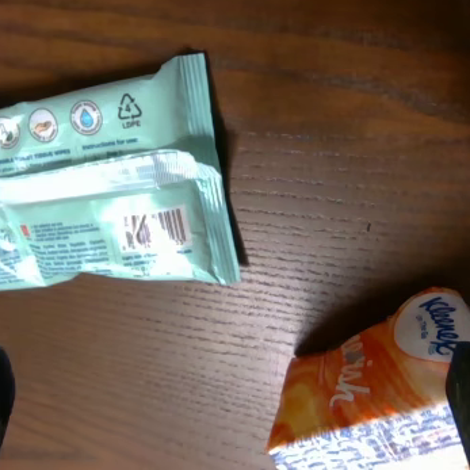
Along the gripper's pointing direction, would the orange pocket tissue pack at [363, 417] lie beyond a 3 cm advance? no
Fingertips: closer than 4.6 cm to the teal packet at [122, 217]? no
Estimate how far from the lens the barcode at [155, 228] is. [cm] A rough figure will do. 17 cm
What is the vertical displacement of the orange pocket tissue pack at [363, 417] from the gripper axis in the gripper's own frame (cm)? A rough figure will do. 3 cm down
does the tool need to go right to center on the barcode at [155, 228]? no
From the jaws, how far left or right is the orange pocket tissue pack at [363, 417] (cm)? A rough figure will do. 4 cm right
